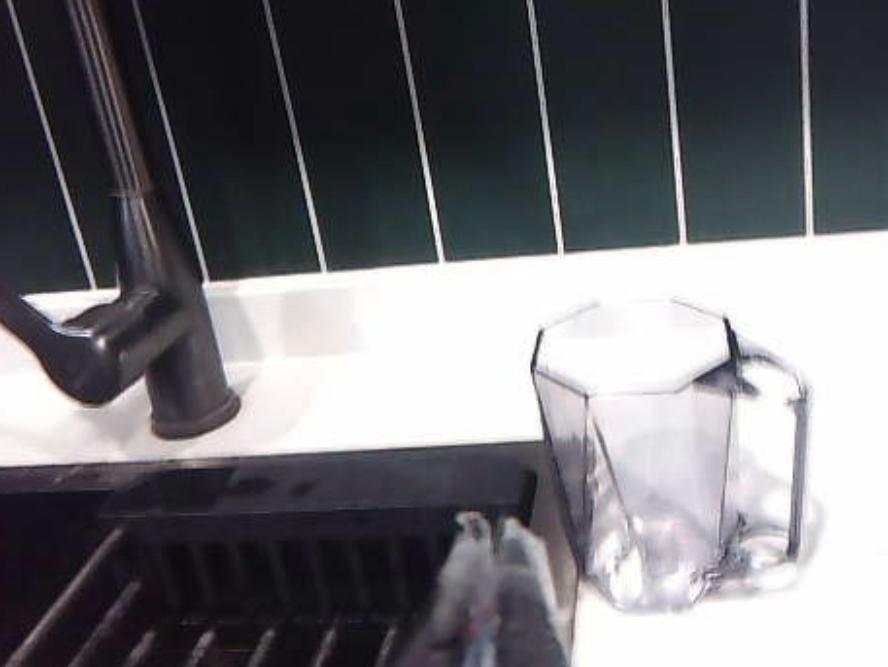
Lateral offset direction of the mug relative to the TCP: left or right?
right

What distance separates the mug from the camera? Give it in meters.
0.315

